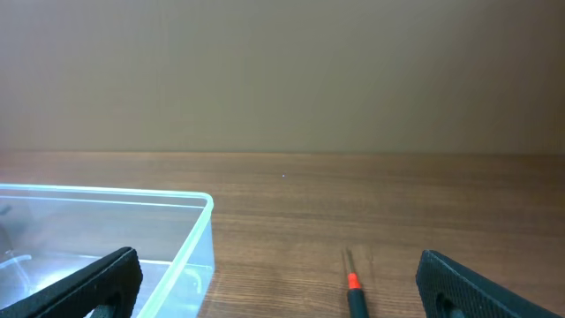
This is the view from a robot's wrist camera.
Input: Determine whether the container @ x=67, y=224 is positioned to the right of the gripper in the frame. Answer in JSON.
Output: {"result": false}
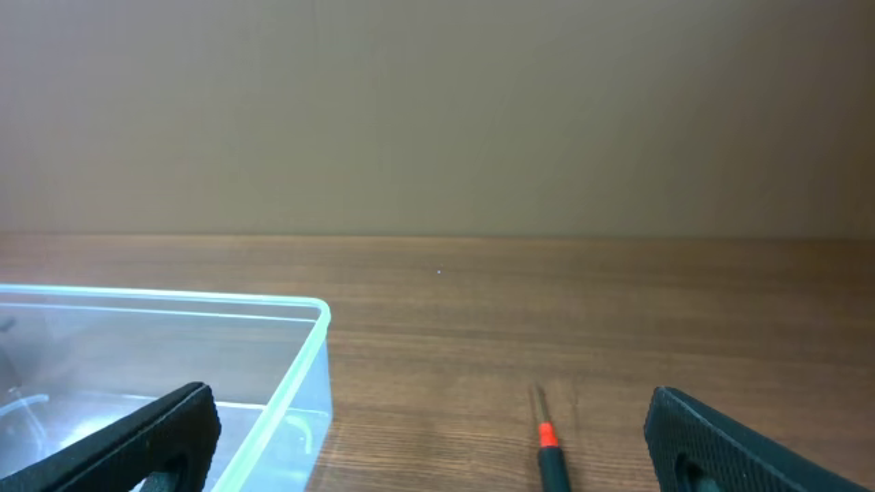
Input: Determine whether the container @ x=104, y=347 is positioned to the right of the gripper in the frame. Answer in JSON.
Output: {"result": false}
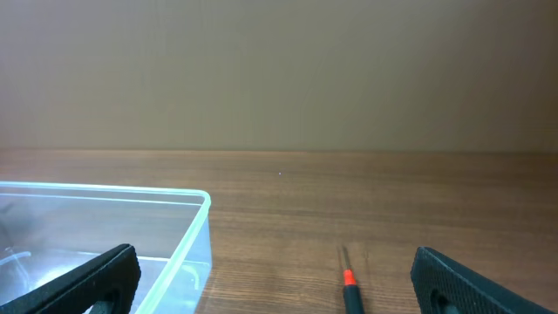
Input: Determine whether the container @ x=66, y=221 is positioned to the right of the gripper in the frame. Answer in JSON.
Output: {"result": false}
